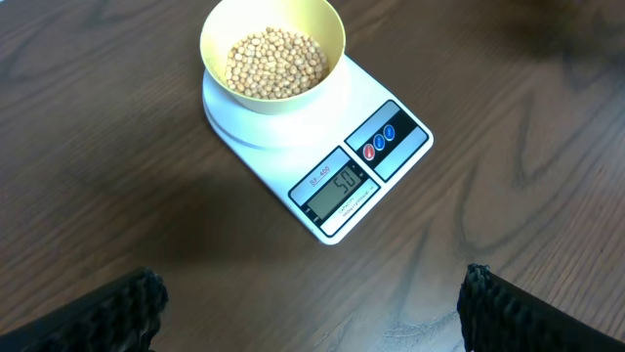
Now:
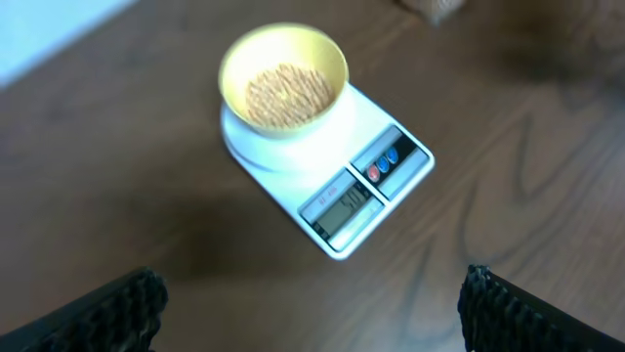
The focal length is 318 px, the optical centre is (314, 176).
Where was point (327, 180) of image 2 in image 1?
[319, 159]
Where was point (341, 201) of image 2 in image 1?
[334, 182]
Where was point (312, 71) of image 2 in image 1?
[304, 37]
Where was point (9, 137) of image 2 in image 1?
out of view
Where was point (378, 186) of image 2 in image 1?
[373, 166]
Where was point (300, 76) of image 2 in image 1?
[289, 42]
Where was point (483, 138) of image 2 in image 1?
[484, 116]
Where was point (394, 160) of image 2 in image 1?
[390, 138]
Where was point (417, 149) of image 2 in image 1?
[416, 126]
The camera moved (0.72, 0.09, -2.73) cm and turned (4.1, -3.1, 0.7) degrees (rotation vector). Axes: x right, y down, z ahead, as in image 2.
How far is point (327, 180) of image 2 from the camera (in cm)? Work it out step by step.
Same point in image 1: (319, 159)
Lens distortion: small
Corrected for the turn = (319, 159) rotated by (-4.1, 3.1, -0.7) degrees = (336, 182)
Parallax in x = 336 - 327 = 9 px, too small to triangulate
Depth by eye ≈ 31.7 cm
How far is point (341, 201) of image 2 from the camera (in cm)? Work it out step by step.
Same point in image 1: (334, 182)
Lens distortion: small
Corrected for the turn = (334, 182) rotated by (-4.1, 3.1, -0.7) degrees = (352, 205)
Parallax in x = 352 - 341 = 11 px
Pixels from centre = 352 - 314 = 38 px
Depth = (focal length · move right - pixels from centre · move ahead) / parallax = (318 · 0.72 - 38 · (-2.73)) / 11 = (228.96 - (-103.74)) / 11 = 332.7 / 11 = 30.2 cm
